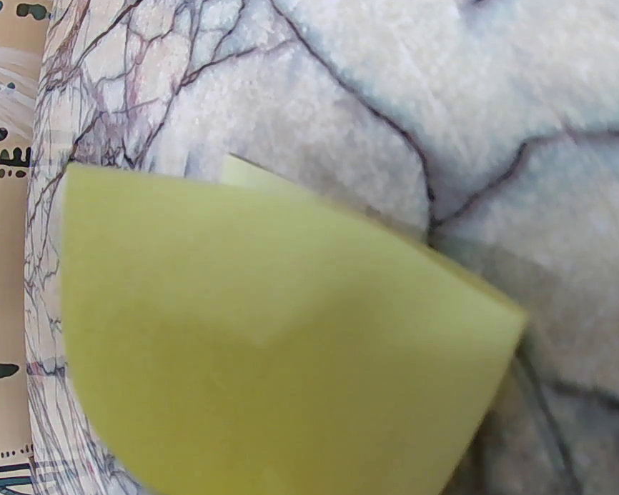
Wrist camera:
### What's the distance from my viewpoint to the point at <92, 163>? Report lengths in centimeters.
24.1

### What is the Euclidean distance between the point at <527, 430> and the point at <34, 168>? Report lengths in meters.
0.470

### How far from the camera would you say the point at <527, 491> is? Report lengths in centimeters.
6.3

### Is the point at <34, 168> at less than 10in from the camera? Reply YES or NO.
NO

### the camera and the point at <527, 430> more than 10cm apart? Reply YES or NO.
NO

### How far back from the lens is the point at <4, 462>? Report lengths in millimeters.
503

